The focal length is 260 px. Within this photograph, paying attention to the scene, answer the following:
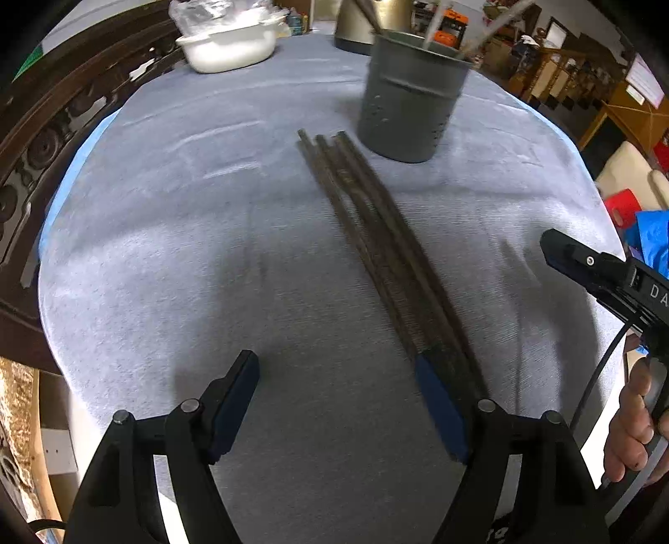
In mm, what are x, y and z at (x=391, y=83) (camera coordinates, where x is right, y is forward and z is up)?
(44, 146, 154)

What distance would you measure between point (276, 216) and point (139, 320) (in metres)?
0.121

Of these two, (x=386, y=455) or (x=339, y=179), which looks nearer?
(x=386, y=455)

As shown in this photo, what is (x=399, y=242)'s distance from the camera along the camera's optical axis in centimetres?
17.2

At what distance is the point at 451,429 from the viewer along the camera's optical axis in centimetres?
7.0

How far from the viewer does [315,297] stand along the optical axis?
15.3cm

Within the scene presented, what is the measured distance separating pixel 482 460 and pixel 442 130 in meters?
0.238

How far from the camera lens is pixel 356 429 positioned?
0.125 meters

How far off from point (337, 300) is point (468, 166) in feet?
0.679

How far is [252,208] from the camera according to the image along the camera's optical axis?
175 millimetres

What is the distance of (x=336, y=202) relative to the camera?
7.20 inches

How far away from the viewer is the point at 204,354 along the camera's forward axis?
0.133 meters

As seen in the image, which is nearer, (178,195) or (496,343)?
(496,343)

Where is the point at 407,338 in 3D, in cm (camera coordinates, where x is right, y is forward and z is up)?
(4.4, 14.8, -3.0)

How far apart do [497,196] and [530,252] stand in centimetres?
6.6

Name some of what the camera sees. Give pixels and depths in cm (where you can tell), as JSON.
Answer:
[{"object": "grey perforated utensil holder", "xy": [412, 98], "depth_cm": 15.3}, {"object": "white basin", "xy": [227, 46]}]

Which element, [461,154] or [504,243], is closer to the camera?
[504,243]

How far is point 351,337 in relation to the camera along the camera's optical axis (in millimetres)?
146
